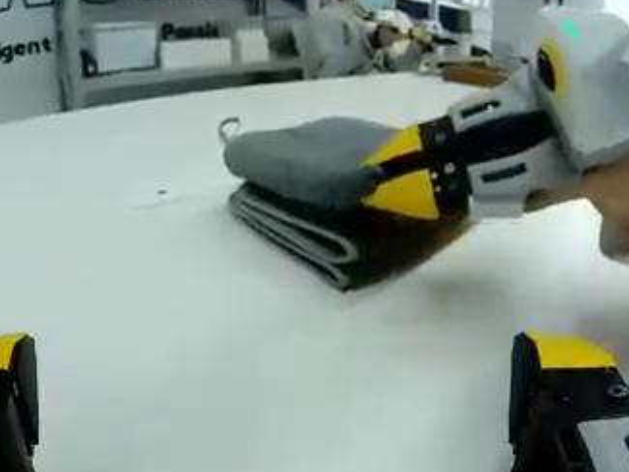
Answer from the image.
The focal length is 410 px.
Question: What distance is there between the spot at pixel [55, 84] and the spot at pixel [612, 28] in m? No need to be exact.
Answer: Approx. 2.63 m

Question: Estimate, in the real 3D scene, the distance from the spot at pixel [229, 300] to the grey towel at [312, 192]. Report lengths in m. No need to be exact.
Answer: Approx. 0.09 m

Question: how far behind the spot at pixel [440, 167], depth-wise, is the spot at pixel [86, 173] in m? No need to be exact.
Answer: Approx. 0.21 m

